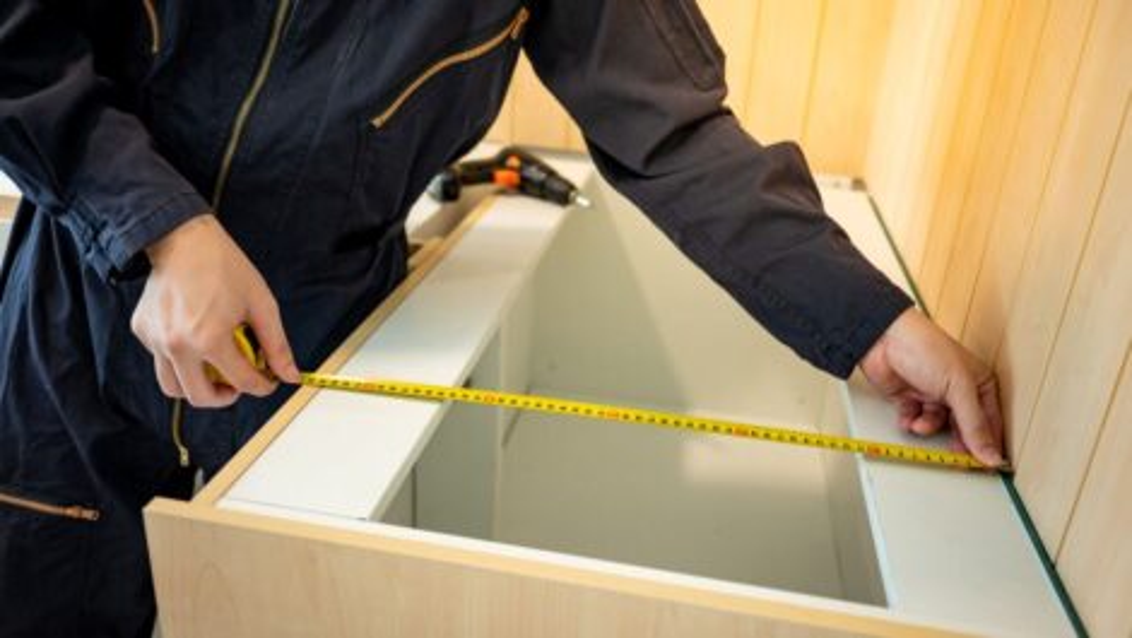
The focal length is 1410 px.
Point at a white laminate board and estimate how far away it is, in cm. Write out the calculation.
Pixel: (942, 506)
Edge pixels: (822, 193), (995, 631)
Span in pixels = √((995 - 822)² + (631 - 193)²) = 471 px
Real span ≈ 36.1 cm
Distance = focal length × real span / span in pixels = 1410 × 36.1 / 471 = 108.1 cm
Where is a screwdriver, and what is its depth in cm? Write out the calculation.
Pixel: (509, 179)
Edge pixels: (439, 174), (576, 186)
Span in pixels = √((576 - 439)² + (186 - 174)²) = 138 px
Real span ≈ 18.3 cm
Distance = focal length × real span / span in pixels = 1410 × 18.3 / 138 = 187.0 cm
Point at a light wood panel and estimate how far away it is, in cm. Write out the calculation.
Pixel: (441, 586)
Edge pixels: (152, 557), (954, 629)
Span in pixels = √((954 - 152)² + (629 - 557)²) = 805 px
Real span ≈ 58.7 cm
Distance = focal length × real span / span in pixels = 1410 × 58.7 / 805 = 102.8 cm
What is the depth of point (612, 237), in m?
2.02
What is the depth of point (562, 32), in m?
1.32
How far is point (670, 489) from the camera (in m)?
1.87
